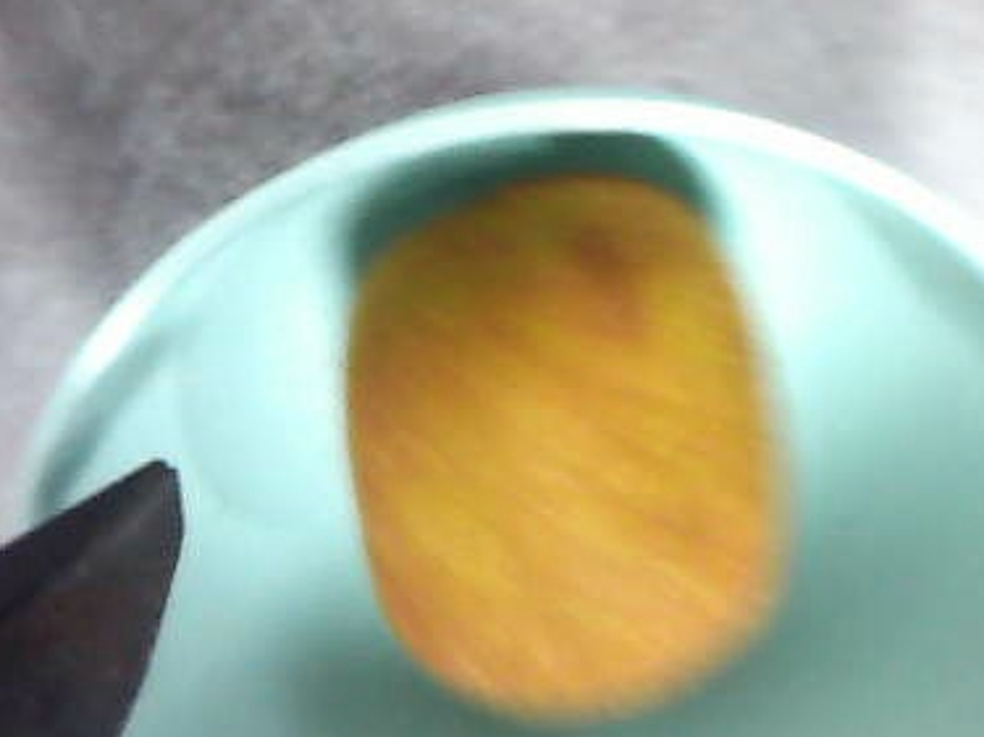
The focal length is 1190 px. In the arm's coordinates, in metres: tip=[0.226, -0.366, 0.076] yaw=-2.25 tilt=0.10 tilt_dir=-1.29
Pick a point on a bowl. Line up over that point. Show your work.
Bowl: at (890, 704)
Where the gripper would land: (601, 427)
Offset right in the picture ~ 0.041 m
Offset up in the picture ~ -0.052 m
Picture right, in the arm's axes = (cos(yaw), sin(yaw)) = (cos(-2.25), sin(-2.25)) = (-0.628, -0.778)
Picture up, in the arm's axes = (-sin(yaw), cos(yaw)) = (0.778, -0.628)
Move = offset right * picture right + offset up * picture up = 0.041 * (-0.628, -0.778) + (-0.052) * (0.778, -0.628) = (-0.066, 0.001) m
New position = tip + move = (0.226, -0.366) + (-0.066, 0.001) = (0.160, -0.365) m
Length of the move = sqrt((-0.066)**2 + 0.001**2) = 0.066 m
Already lined up (within 0.02 m)? 0.066 >= 0.02, so no
